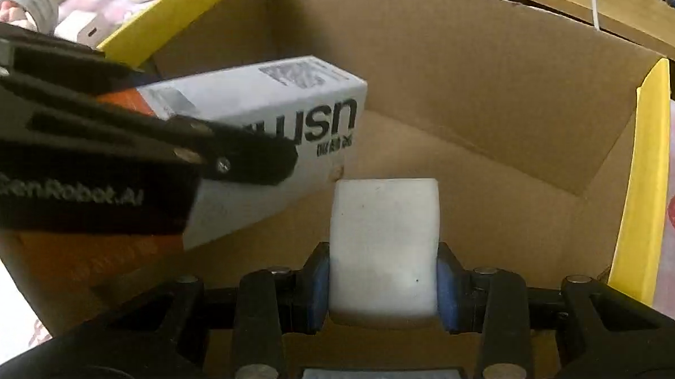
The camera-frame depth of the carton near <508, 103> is 227 mm.
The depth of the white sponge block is 133 mm.
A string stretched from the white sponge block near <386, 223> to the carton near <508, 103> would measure 127 mm.
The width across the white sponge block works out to 33 mm.
